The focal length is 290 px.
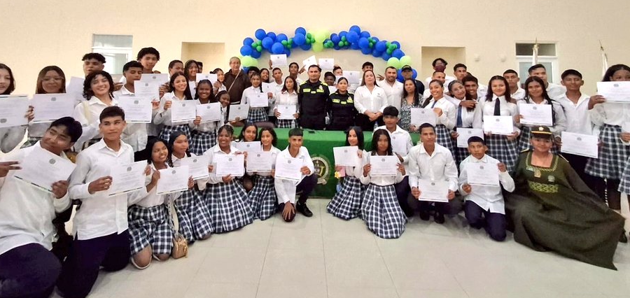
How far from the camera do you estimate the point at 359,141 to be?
10.5 feet

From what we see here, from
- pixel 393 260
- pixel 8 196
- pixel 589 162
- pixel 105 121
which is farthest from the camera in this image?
pixel 589 162

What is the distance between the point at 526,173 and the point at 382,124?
1918 millimetres

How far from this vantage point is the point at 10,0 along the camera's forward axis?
613 centimetres

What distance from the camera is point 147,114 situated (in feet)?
7.96

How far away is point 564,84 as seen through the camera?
10.5ft

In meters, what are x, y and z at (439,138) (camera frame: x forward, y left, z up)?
(3.51, -1.49, 0.13)

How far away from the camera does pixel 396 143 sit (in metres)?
3.40

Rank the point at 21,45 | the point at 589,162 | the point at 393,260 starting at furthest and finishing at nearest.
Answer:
the point at 21,45 → the point at 589,162 → the point at 393,260

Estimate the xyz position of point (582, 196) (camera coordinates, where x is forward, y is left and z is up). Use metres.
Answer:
(2.58, -2.32, -0.41)

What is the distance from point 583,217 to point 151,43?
302 inches

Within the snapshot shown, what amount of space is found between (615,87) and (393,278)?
2.78 meters

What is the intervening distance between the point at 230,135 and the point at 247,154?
0.28m

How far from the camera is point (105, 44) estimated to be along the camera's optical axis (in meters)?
6.42

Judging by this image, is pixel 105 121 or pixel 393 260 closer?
pixel 105 121

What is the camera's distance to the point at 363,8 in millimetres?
6535

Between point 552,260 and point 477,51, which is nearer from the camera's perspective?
point 552,260

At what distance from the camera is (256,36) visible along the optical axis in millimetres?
6199

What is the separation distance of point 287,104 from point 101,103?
248cm

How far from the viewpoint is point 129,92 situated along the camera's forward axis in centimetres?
274

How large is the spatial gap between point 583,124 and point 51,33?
948cm

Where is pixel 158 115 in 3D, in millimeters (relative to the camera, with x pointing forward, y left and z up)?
(2891, 1602, 347)
